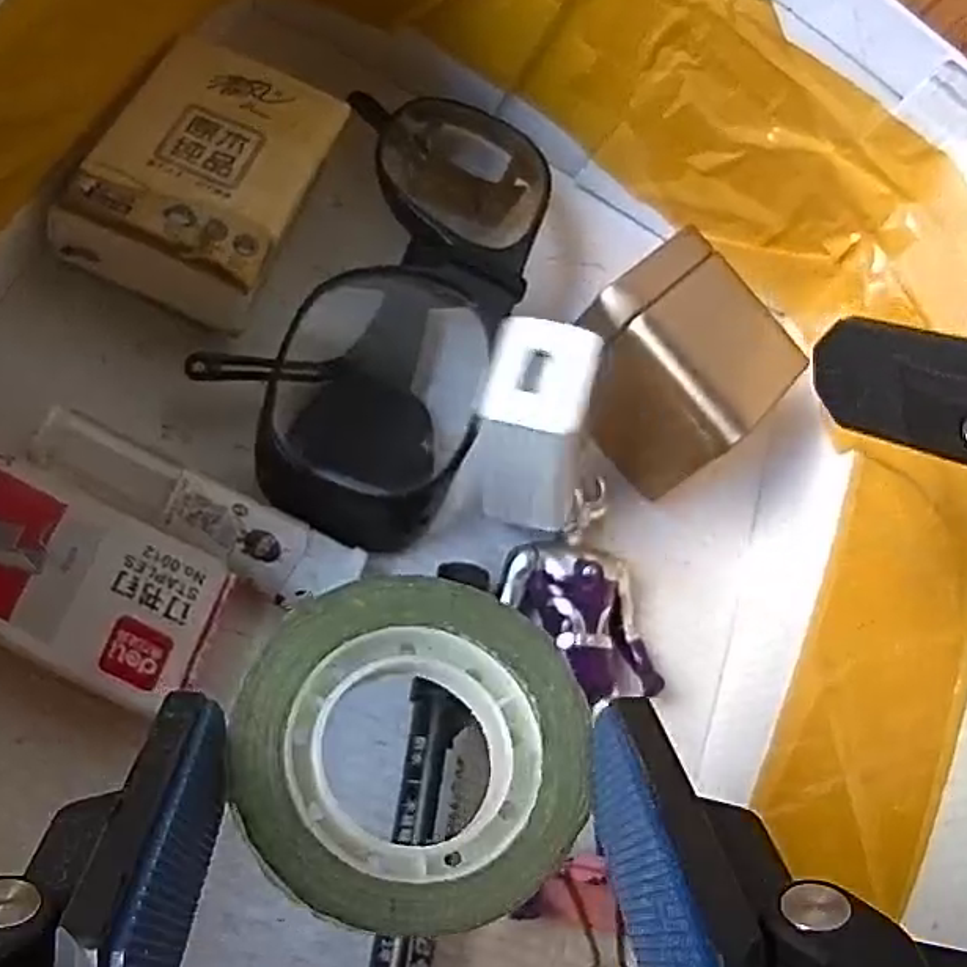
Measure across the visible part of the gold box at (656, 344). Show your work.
Physical size ≈ 5.0 cm
Edges: (609, 287), (736, 441)
Size in pixels = √((736 - 609)² + (441 - 287)²) = 200 px
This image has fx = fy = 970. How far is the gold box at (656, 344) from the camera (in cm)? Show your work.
Distance = focal length × physical size / size in pixels = 970 × 5.0 / 200 = 24.2 cm
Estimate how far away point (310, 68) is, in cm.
27.6
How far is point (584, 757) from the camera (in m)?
0.122
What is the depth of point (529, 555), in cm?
23.8
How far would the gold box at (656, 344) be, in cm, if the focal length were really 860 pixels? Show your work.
Distance = focal length × physical size / size in pixels = 860 × 5.0 / 200 = 21.5 cm
